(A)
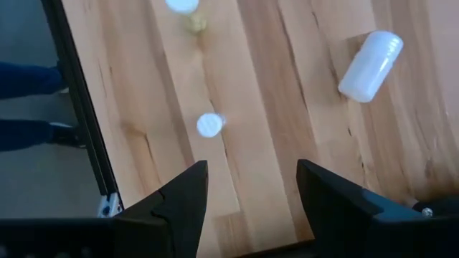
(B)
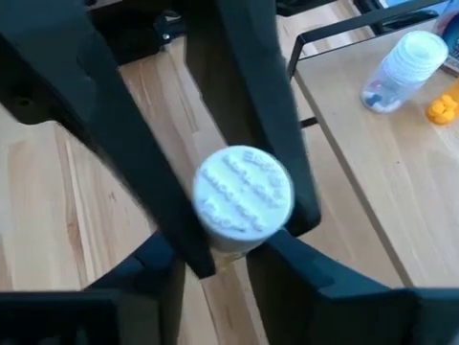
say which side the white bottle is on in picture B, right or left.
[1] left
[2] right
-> 2
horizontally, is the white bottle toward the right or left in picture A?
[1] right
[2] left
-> 1
